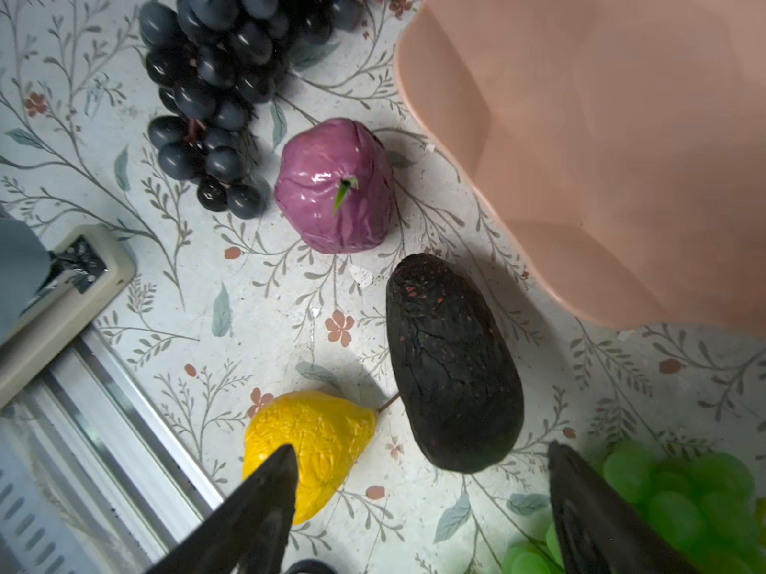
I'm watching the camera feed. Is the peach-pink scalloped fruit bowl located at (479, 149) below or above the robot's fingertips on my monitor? above
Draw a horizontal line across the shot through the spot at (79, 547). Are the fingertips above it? yes
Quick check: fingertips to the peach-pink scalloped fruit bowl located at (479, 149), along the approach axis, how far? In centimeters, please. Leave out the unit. 7.7
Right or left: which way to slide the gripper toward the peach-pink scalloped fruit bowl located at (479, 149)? right
